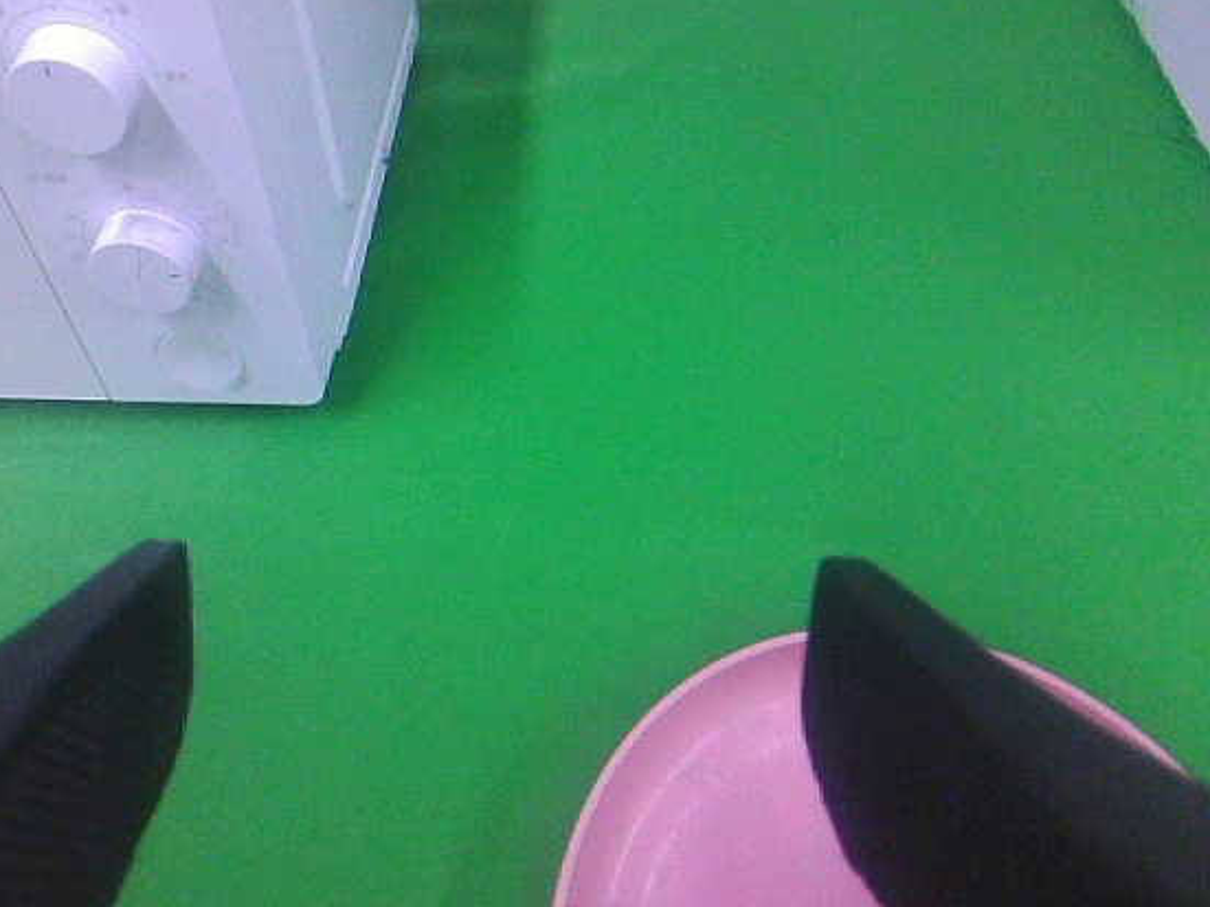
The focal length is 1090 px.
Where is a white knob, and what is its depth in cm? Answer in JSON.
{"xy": [73, 88], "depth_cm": 33.3}
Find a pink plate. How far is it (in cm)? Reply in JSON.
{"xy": [701, 813], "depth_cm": 35.3}
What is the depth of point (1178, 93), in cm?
58.2
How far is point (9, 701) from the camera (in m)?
0.080
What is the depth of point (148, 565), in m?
0.104
